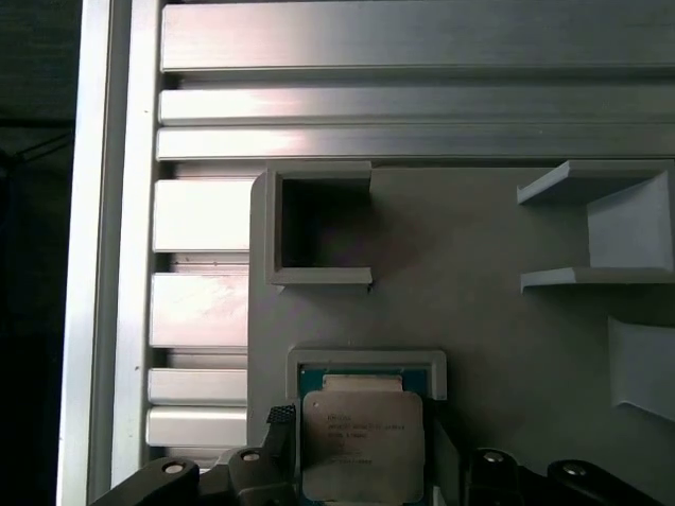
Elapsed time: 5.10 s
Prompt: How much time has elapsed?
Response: 5.10 s

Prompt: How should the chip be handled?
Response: Hold it gently by its edges and avoid touching the contacts underneath.

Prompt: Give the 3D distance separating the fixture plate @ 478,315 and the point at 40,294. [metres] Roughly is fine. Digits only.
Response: 1.18

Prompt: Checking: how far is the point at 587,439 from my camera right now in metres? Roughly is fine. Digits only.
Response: 0.16

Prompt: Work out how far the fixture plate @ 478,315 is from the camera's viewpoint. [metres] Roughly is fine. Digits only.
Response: 0.16

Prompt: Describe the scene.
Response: A black gripper reaches in from the bottom edge around a computer processor with a silver metal lid, which sits at a square-edged holder on a grey fixture. The fixture has other raised walls and corner pieces, and it rests on a slotted silver metal surface. The area to the left is dark.

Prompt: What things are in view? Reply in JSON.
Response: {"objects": ["computer processor", "black gripper fingers", "grey fixture with raised holders", "slotted metal surface"]}

